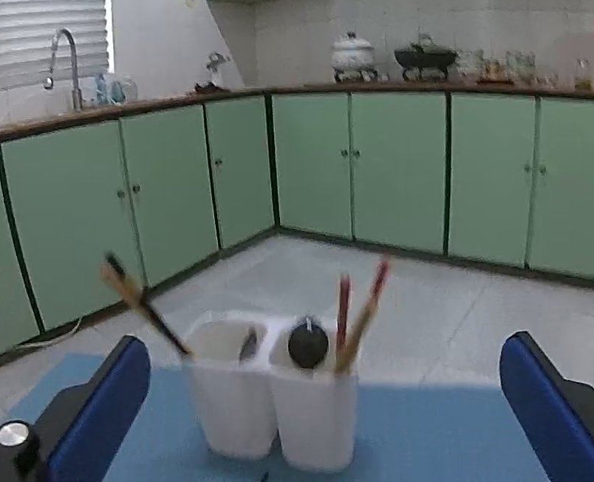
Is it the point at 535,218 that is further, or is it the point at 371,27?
the point at 371,27

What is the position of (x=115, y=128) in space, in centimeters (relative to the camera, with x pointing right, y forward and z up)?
(-68.0, 155.9, 40.7)

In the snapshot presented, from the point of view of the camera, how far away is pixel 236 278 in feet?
6.553

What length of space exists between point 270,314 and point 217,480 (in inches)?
53.55

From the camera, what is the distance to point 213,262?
7.122 ft

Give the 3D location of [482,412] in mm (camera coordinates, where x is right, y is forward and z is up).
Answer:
(191, 426, -185)

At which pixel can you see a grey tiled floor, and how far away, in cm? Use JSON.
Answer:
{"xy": [547, 318], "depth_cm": 143.6}

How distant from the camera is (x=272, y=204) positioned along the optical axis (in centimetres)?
242.5

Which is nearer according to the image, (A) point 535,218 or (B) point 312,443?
(B) point 312,443

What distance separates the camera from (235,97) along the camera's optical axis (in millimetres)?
2062

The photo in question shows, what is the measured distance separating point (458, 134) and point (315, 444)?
1.603 meters

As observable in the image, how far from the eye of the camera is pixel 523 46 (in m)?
1.864

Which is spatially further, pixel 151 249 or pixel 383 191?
pixel 383 191

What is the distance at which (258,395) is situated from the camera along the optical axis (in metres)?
0.362

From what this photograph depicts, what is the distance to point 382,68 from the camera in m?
2.363

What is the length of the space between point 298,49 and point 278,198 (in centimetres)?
100.2

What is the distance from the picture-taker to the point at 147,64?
7.222 ft

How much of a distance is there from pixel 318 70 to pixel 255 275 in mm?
1373

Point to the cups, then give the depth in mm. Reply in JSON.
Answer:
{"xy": [275, 393], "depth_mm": 348}
